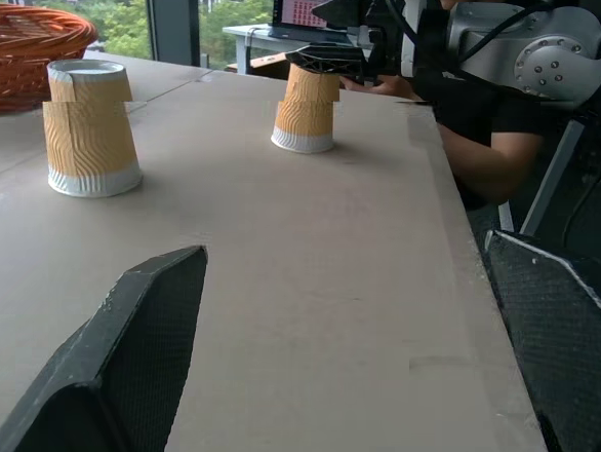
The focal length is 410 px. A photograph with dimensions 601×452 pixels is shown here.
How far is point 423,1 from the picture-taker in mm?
324

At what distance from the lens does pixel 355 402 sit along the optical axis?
0.599 feet

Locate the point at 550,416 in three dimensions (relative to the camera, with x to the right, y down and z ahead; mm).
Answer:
(47, 36, 73)

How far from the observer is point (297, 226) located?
30.8 cm

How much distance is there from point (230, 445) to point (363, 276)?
0.135 meters

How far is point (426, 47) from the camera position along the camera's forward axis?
1.077 ft

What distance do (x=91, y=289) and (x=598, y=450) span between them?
9.28 inches

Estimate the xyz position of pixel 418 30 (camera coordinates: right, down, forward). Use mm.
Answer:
(96, -159, 327)

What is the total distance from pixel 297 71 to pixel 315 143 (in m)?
0.074

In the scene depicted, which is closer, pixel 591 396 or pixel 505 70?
pixel 591 396

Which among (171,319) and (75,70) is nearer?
(171,319)

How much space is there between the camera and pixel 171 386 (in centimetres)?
7.7

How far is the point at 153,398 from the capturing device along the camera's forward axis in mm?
70

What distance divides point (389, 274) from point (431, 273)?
0.099 feet

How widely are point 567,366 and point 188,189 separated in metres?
0.312

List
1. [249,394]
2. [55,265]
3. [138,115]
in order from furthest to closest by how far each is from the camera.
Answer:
[138,115] > [55,265] > [249,394]

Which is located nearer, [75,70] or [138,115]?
[75,70]

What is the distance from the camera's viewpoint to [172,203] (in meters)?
0.320

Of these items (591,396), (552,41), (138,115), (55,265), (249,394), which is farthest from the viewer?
(138,115)

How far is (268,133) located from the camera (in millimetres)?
477

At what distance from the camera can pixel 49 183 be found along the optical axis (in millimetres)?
331

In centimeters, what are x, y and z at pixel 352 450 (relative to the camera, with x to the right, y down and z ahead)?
(2.1, 9.2, 16.2)

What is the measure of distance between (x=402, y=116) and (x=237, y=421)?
519mm
